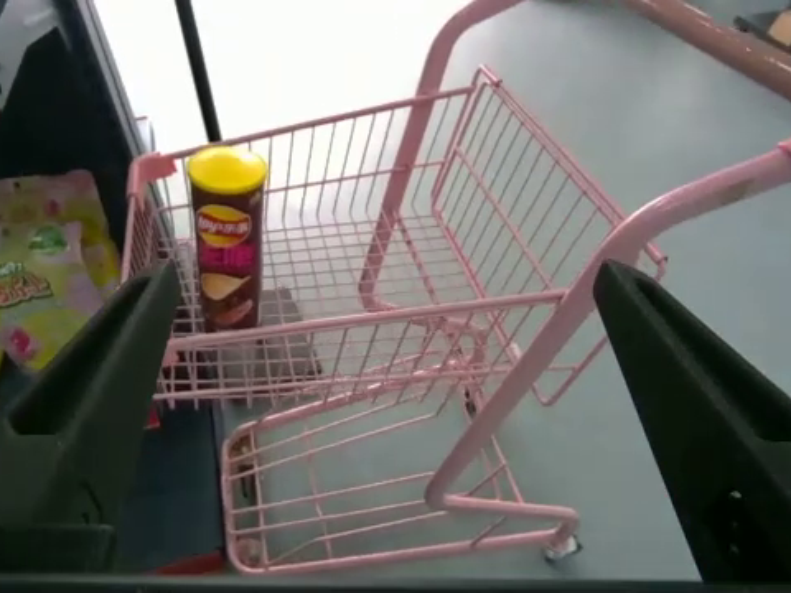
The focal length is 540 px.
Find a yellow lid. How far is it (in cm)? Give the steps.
Position in the image: (224, 167)
Edge pixels: (188, 170), (266, 170)
Span in the image = 266 - 188 = 78 px
Real span ≈ 6.6 cm
Depth = focal length × real span / span in the image = 540 × 6.6 / 78 = 45.7 cm
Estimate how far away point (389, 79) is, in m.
2.465
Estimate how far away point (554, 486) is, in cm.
116.4
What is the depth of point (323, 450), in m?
1.160
